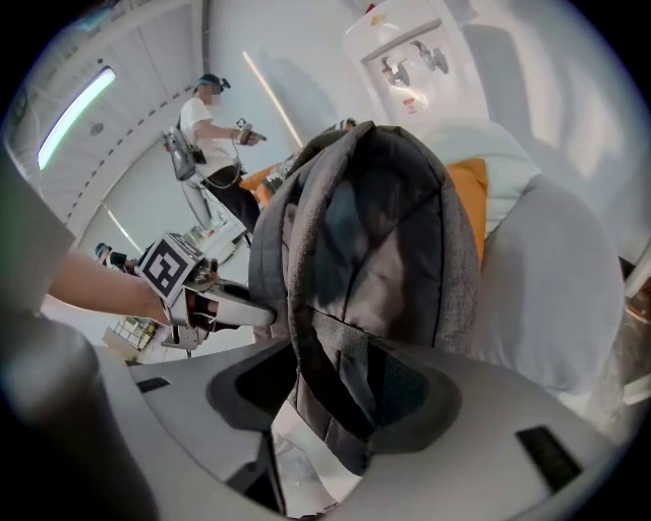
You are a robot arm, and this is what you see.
Query: For this image, determine the depth of point x=431, y=247. I need it in meters. Roughly is fine. Return JSON.
Result: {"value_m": 0.10}
Query: Tell me: point x=352, y=203 or point x=458, y=205, which is nearer the camera? Return JSON.
Result: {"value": "point x=458, y=205"}
Query: Point x=458, y=205 to point x=433, y=249, how far, in meters? Roughly is fine. Return JSON.
Result: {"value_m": 0.04}
